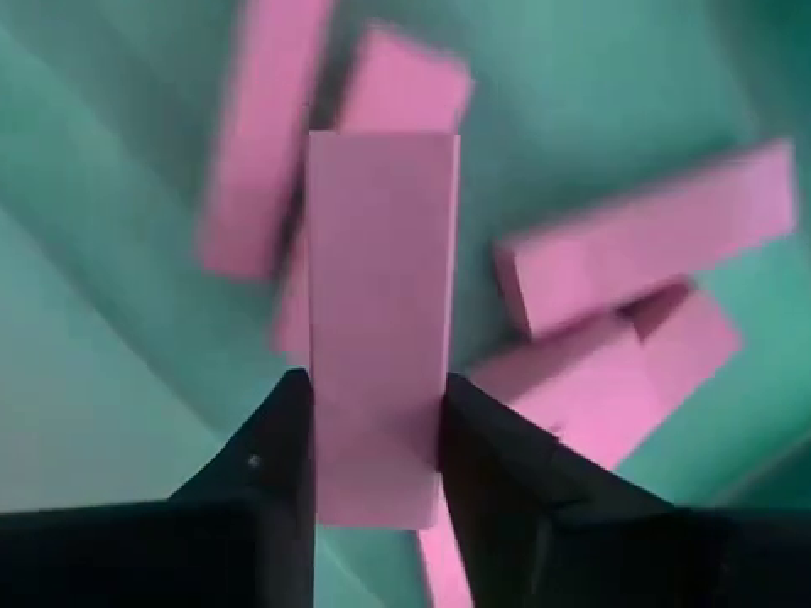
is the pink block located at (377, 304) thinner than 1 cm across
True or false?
false
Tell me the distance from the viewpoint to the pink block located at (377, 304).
0.091 m
